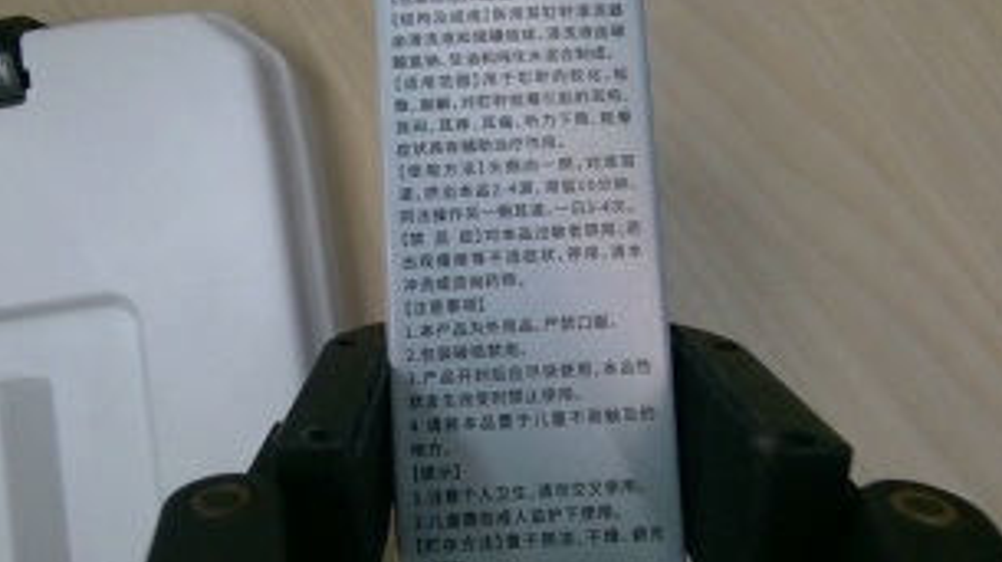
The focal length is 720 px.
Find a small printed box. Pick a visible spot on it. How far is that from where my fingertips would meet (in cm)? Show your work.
Where the fingertips would meet: pixel (512, 366), depth ~ 11.2 cm
Small printed box: pixel (523, 261), depth ~ 8.5 cm
Forward = object depth - fingertip depth = 8.5 - 11.2 = -2.7 cm
Right of the fingertips ~ -0.1 cm
Down from the fingertips ~ -1.4 cm
Distance = sqrt(forward**2 + right**2 + down**2) = sqrt((-2.7)**2 + (-0.1)**2 + (-1.4)**2) = 3.0 cm
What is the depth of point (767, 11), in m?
0.183
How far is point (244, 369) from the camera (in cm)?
14.9
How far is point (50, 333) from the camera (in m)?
0.153
